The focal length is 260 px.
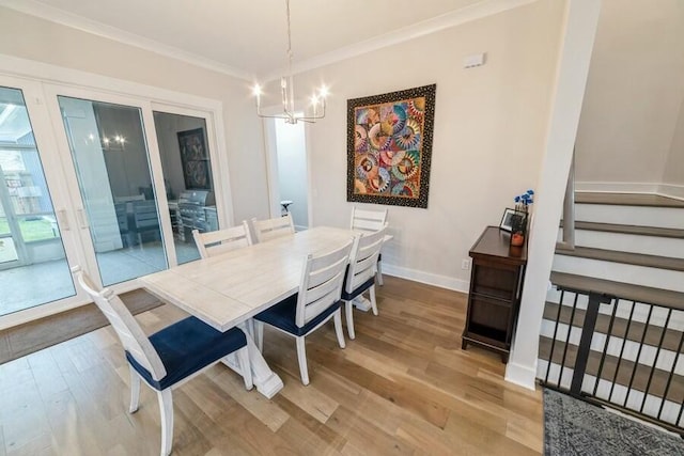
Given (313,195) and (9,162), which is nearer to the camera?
(9,162)

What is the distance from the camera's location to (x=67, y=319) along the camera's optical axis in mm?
2553

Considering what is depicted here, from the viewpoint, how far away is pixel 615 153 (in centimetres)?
268

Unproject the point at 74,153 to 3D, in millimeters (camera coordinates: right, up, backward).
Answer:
(-2782, 777, -2678)

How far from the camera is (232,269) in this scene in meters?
1.80

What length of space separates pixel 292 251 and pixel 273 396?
103cm

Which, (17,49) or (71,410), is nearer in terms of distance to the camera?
(71,410)

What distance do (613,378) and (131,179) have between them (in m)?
4.69

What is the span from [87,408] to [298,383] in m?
1.29

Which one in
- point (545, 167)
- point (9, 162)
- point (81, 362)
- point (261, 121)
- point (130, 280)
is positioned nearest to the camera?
point (545, 167)

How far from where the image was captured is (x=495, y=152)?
8.38ft

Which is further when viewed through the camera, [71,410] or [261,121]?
[261,121]

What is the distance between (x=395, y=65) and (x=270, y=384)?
10.9 feet

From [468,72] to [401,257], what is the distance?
216 centimetres

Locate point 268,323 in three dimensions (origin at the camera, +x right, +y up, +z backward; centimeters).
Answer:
(-50, -65, -177)

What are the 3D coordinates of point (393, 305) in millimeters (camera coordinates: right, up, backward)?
(543, -817, -2697)

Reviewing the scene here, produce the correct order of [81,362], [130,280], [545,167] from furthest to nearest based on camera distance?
[130,280] > [81,362] > [545,167]

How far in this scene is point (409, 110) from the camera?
2896 mm

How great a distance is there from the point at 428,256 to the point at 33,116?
422 cm

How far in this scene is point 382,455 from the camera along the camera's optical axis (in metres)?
1.30

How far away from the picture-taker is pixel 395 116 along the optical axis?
2986 mm

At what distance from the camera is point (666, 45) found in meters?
2.32

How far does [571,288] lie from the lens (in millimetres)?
1565
